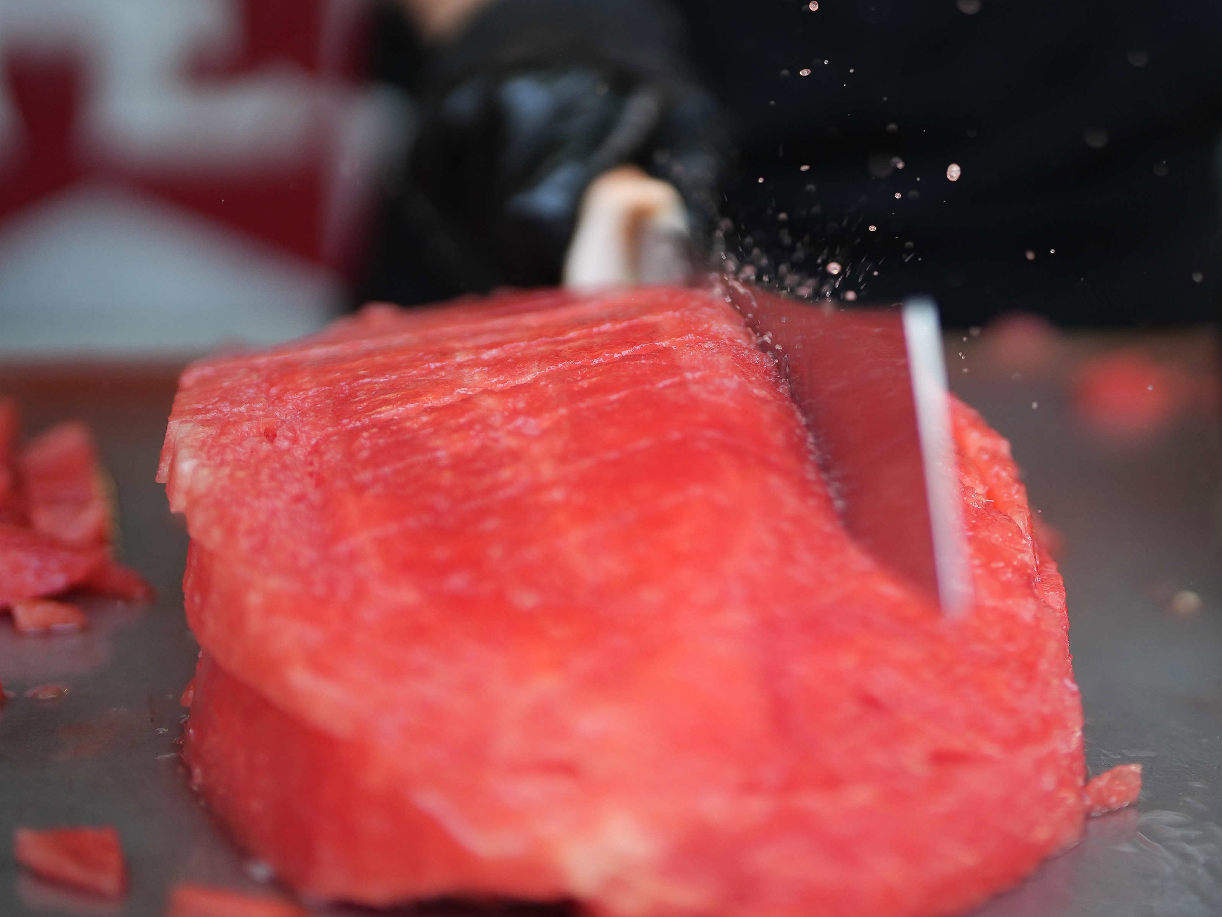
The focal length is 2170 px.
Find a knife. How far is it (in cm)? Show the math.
Position in the image: (822, 373)
Endpoints: (603, 174), (971, 579)
Size in pixels = sqrt((971 - 603)^2 + (579 - 174)^2) = 547 px
Real size: about 14.4 cm
Distance = focal length * real size / size in pixels = 2170 * 14.4 / 547 = 57.1 cm
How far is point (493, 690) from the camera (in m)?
0.515
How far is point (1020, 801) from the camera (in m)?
0.554
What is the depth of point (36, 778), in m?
0.598
